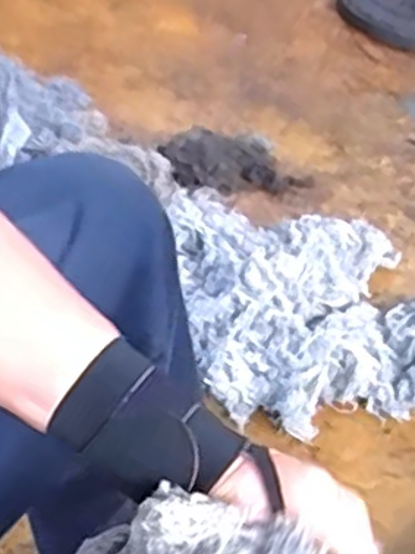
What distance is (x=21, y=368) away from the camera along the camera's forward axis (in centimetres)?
38.7

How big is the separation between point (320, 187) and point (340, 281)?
37.8cm

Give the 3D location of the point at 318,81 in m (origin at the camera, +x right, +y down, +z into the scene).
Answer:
(0.244, -0.421, 1.848)

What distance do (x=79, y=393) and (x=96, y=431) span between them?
2.0 centimetres

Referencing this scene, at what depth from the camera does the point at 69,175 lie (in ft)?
1.782

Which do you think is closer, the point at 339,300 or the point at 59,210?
the point at 59,210

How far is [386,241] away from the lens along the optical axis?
129.5 cm

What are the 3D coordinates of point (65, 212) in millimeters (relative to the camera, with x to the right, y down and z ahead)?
(-88, -39, 539)

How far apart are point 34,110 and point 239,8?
80.1 centimetres

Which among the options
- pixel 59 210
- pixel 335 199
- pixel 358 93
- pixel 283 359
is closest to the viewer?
pixel 59 210

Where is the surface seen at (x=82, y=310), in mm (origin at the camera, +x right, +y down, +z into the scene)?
(-58, 16, 404)

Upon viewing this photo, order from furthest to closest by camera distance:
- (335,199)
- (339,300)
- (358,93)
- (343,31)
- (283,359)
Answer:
1. (343,31)
2. (358,93)
3. (335,199)
4. (339,300)
5. (283,359)

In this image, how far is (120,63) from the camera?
71.01 inches

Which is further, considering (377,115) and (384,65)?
(384,65)

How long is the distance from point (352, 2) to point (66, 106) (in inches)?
37.68

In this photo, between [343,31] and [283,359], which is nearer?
[283,359]

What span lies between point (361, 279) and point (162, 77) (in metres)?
0.748

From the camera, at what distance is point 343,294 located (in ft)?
3.735

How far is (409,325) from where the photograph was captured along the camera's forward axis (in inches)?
44.08

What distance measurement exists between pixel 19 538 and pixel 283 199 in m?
0.771

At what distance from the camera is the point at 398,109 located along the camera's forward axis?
174.7 cm

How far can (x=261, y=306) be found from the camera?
3.422 feet

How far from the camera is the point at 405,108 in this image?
5.872 ft
